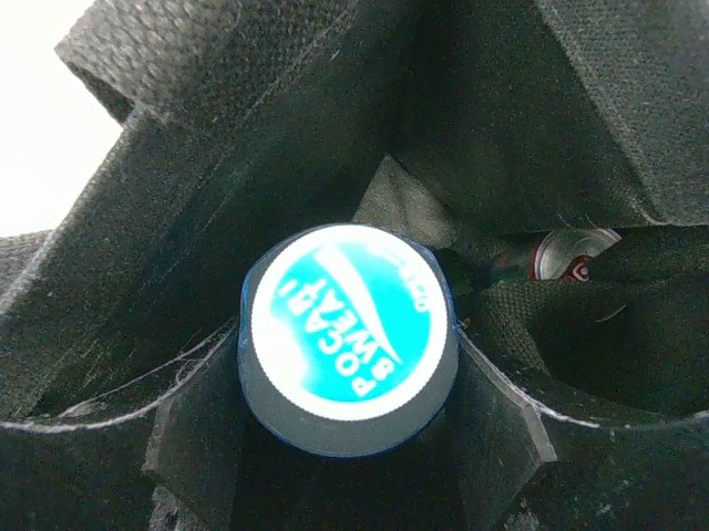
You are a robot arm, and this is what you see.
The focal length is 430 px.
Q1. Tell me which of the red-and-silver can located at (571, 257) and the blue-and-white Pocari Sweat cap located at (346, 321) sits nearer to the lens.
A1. blue-and-white Pocari Sweat cap

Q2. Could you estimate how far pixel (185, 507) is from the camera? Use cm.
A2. 8.4

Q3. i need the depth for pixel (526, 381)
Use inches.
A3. 3.5

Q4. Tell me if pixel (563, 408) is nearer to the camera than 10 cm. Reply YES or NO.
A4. YES

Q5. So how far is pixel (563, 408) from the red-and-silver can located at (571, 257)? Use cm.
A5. 16.0

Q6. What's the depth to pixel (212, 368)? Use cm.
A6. 10.1

